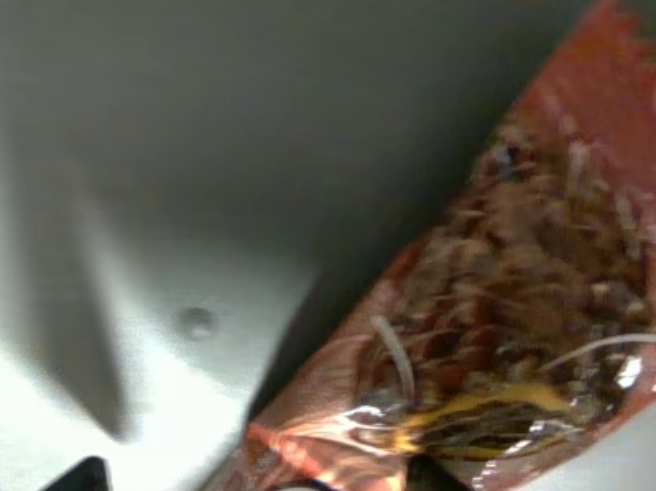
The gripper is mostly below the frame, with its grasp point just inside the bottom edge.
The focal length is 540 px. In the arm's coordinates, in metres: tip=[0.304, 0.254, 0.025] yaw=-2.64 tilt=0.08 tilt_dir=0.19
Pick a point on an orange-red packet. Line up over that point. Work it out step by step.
Orange-red packet: pixel (582, 289)
Where the gripper would land: (247, 484)
Error right in the picture ≈ 0.044 m
Error up in the picture ≈ 0.042 m
Picture right, in the arm's axes = (cos(yaw), sin(yaw)) = (cos(-2.64), sin(-2.64)) = (-0.877, -0.481)
Picture up, in the arm's axes = (-sin(yaw), cos(yaw)) = (0.481, -0.877)
Move = error right × picture right + error up × picture up = 0.044 × (-0.877, -0.481) + 0.042 × (0.481, -0.877) = (-0.018, -0.058) m
Target = tip + move = (0.304, 0.254) + (-0.018, -0.058) = (0.286, 0.196) m
Length of the move = √((-0.018)² + (-0.058)²) = 0.061 m
Lined up before the move (within 0.02 m)? 0.061 ≥ 0.02, so no
